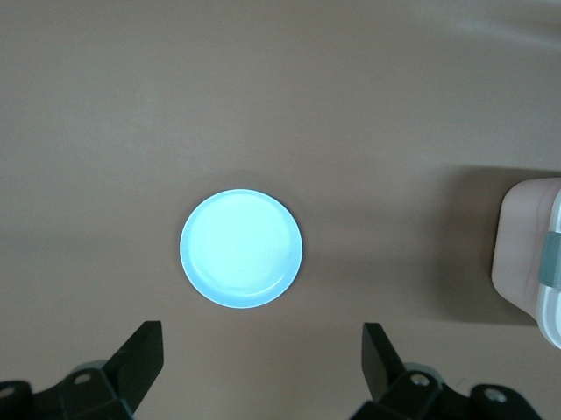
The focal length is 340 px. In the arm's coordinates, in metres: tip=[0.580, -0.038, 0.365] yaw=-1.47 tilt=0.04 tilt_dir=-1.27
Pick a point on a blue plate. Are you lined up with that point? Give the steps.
Blue plate: at (243, 248)
Spot straight below the gripper: (269, 234)
Offset right in the image ~ -0.041 m
Offset up in the image ~ -0.021 m
Image right, in the arm's axes = (cos(yaw), sin(yaw)) = (cos(-1.47), sin(-1.47)) = (0.101, -0.995)
Image up, in the arm's axes = (-sin(yaw), cos(yaw)) = (0.995, 0.101)
Move = offset right * image right + offset up * image up = -0.041 * (0.101, -0.995) + (-0.021) * (0.995, 0.101) = (-0.025, 0.039) m
Goal = tip + move = (0.580, -0.038) + (-0.025, 0.039) = (0.555, 0.001) m
Distance to move = sqrt((-0.025)**2 + 0.039**2) = 0.046 m
Lined up (within 0.02 m)? 0.046 >= 0.02, so no
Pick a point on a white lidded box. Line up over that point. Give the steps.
White lidded box: at (535, 253)
Spot straight below the gripper: (269, 234)
Offset right in the image ~ 0.349 m
Offset up in the image ~ -0.019 m
Image right, in the arm's axes = (cos(yaw), sin(yaw)) = (cos(-1.47), sin(-1.47)) = (0.101, -0.995)
Image up, in the arm's axes = (-sin(yaw), cos(yaw)) = (0.995, 0.101)
Move = offset right * image right + offset up * image up = 0.349 * (0.101, -0.995) + (-0.019) * (0.995, 0.101) = (0.016, -0.349) m
Goal = tip + move = (0.580, -0.038) + (0.016, -0.349) = (0.596, -0.387) m
Distance to move = sqrt(0.016**2 + (-0.349)**2) = 0.349 m
Lined up already (within 0.02 m)? 0.349 >= 0.02, so no
